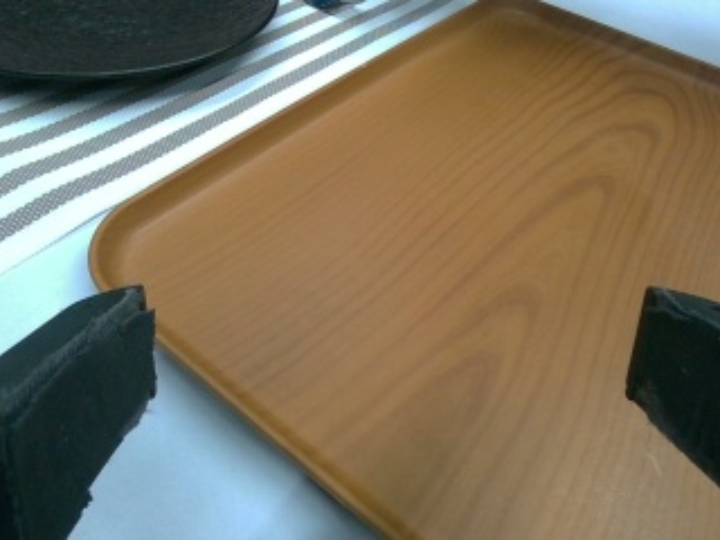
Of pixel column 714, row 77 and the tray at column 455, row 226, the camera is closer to the tray at column 455, row 226.
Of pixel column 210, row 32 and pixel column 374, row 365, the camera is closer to pixel column 374, row 365.
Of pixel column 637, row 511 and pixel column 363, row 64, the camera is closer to pixel column 637, row 511.
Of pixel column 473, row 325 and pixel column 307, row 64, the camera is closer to pixel column 473, row 325.
